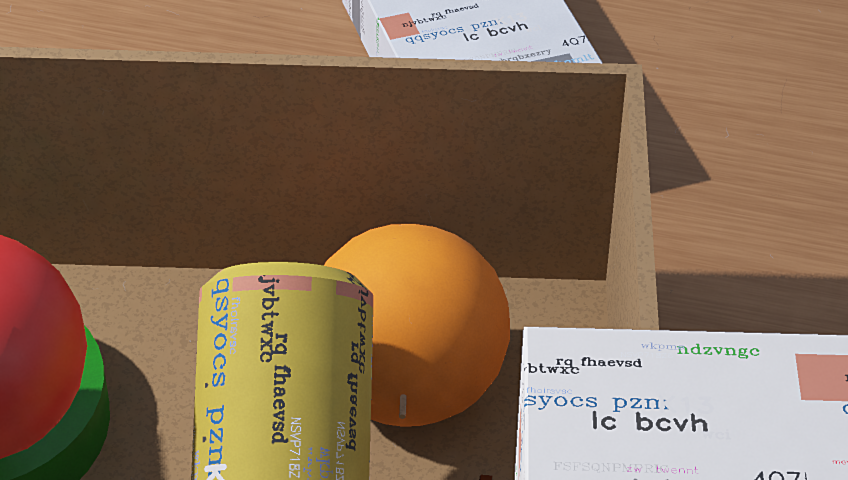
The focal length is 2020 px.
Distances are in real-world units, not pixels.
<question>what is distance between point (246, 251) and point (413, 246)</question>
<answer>12.1 centimetres</answer>
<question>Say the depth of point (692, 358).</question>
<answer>45.0 centimetres</answer>
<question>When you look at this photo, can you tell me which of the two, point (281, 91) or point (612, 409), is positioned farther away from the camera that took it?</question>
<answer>point (281, 91)</answer>
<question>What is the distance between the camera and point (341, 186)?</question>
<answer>84.6 centimetres</answer>
